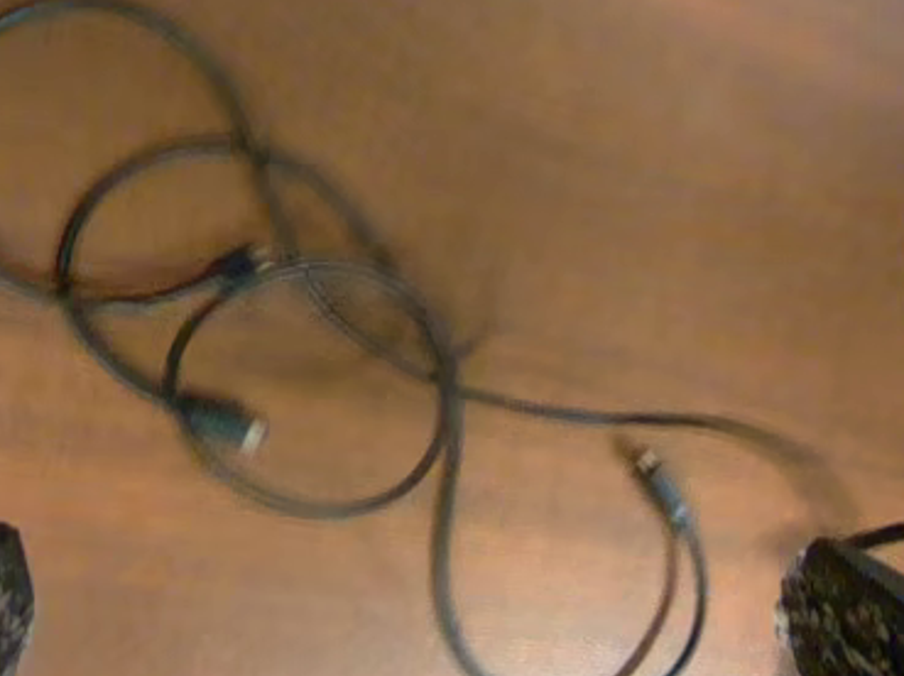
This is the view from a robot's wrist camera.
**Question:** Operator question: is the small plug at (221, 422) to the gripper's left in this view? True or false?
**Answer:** true

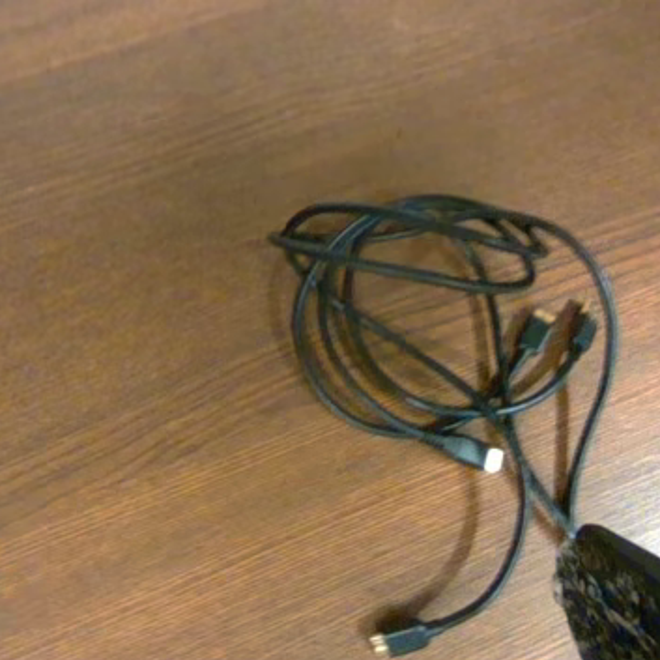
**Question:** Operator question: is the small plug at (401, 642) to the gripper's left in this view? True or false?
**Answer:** false

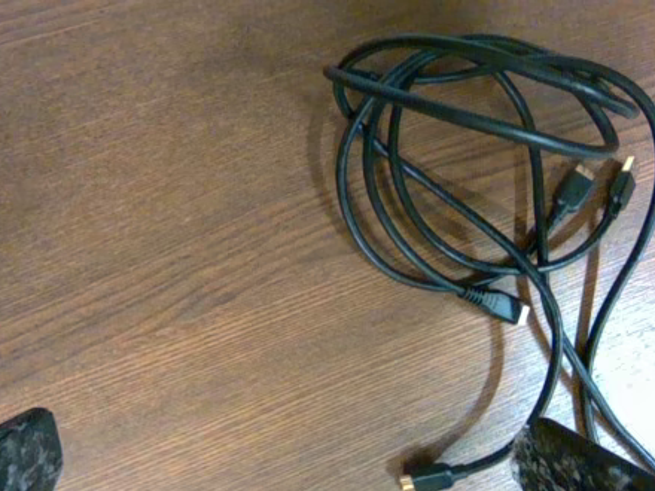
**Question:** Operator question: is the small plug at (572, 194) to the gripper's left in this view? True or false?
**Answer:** false

